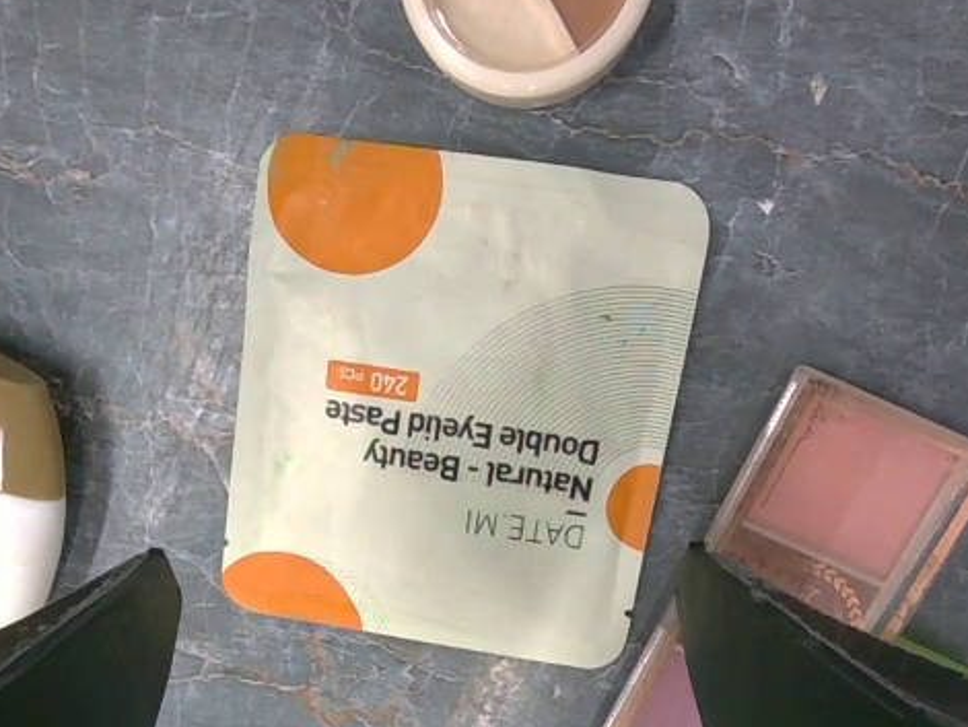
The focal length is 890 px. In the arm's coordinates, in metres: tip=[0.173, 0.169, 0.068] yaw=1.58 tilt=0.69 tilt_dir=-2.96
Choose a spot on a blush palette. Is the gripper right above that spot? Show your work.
Blush palette: at (859, 489)
Spot straight below the gripper: (462, 490)
Gap right in the image ≈ 0.085 m
Gap up in the image ≈ 0.005 m
Image right, in the arm's axes = (cos(yaw), sin(yaw)) = (cos(1.58), sin(1.58)) = (-0.009, 1.000)
Image up, in the arm's axes = (-sin(yaw), cos(yaw)) = (-1.000, -0.009)
Move = gap right · image right + gap up · image up = 0.085 · (-0.009, 1.000) + 0.005 · (-1.000, -0.009) = (-0.006, 0.085) m
Goal = tip + move = (0.173, 0.169) + (-0.006, 0.085) = (0.167, 0.254) m
Distance to move = √((-0.006)² + 0.085²) = 0.085 m
Lined up (within 0.02 m)? 0.085 ≥ 0.02, so no
